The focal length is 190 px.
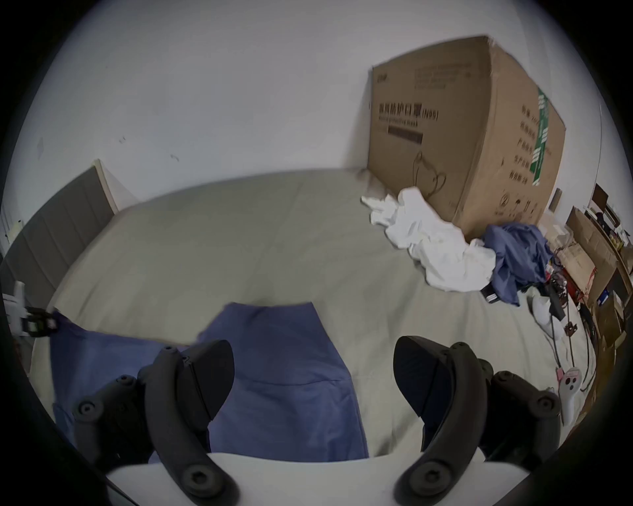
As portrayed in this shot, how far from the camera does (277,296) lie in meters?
0.275

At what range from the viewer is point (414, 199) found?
396mm

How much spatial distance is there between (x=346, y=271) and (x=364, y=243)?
8.8 centimetres

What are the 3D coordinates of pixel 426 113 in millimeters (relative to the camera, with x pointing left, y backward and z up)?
(-262, -312, 333)

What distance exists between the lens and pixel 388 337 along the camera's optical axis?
0.219 m

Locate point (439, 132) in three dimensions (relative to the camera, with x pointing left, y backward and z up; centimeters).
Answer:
(-26.9, -29.4, 26.5)

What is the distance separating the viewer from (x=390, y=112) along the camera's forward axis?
46.9 centimetres

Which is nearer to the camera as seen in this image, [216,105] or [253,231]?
[253,231]

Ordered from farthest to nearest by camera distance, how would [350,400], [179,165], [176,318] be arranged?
[179,165] → [176,318] → [350,400]

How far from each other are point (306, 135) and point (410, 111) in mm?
467

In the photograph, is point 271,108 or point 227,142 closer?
point 271,108

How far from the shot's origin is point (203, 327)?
0.230 meters

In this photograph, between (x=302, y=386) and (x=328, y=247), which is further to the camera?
(x=328, y=247)

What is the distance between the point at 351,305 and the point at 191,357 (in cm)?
22.9

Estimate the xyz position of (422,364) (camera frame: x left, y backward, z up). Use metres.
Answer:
(-0.050, -0.070, -0.053)

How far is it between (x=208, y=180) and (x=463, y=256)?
100.3cm

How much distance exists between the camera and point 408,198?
0.402 metres

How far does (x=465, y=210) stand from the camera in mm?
299

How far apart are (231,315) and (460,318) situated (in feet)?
1.138

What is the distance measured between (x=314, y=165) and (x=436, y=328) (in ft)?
2.598

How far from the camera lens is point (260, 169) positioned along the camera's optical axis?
0.780m

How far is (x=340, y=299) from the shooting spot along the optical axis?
0.886 ft

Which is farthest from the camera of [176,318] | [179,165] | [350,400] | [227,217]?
[179,165]
